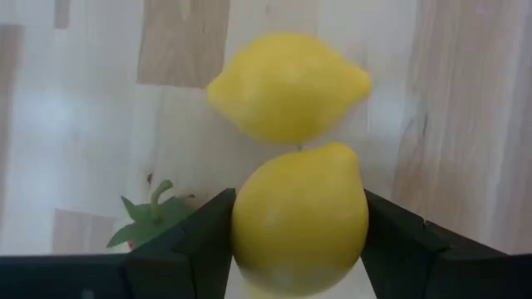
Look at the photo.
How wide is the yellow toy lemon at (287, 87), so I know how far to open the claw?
Approx. 4.4 cm.
